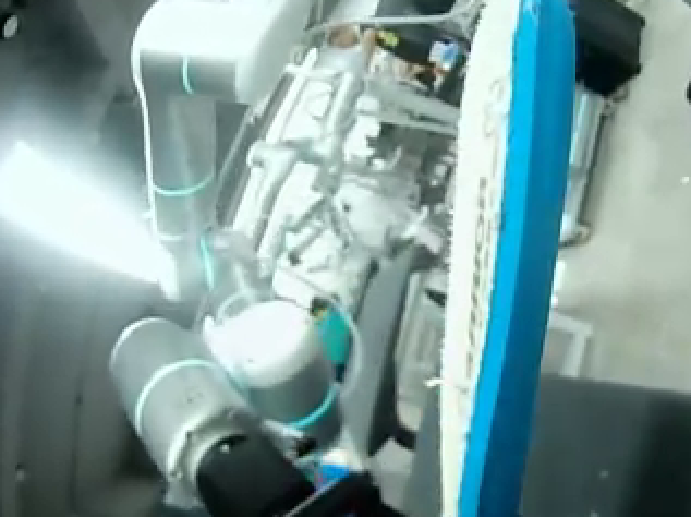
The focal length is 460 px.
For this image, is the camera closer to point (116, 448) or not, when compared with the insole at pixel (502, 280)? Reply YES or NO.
NO
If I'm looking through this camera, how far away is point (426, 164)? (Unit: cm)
~397.5 cm
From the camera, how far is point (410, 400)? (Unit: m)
~1.427 m
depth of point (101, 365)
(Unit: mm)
~4134 mm
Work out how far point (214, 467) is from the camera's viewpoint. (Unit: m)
~0.289 m
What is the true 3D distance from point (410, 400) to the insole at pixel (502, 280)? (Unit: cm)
~145.2 cm
